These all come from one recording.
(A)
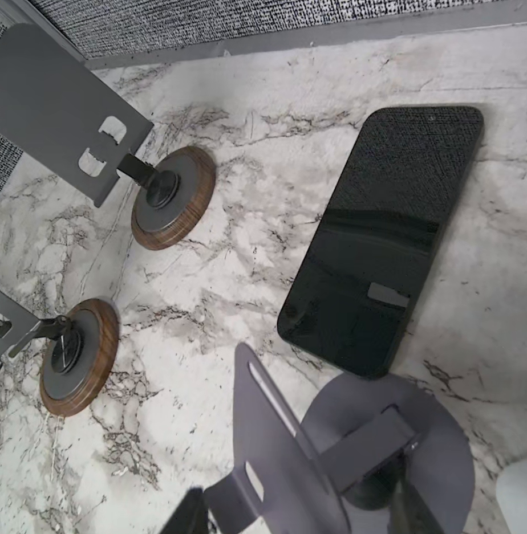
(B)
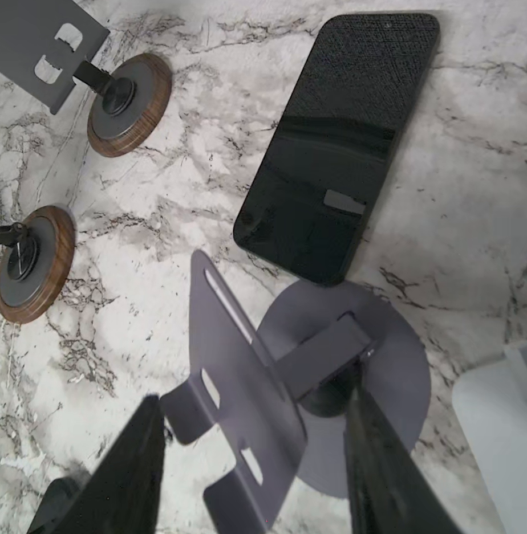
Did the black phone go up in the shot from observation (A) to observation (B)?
yes
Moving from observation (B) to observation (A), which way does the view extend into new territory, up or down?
up
